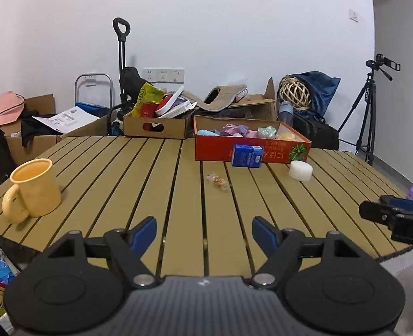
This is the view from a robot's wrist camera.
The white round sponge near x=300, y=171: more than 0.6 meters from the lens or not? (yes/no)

no

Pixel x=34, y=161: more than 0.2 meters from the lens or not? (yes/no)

yes

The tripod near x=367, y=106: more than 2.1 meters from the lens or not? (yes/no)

no

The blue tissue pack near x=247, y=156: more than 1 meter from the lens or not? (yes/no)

no

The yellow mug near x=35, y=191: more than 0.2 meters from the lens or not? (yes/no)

yes

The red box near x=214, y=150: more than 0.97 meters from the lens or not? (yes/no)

no

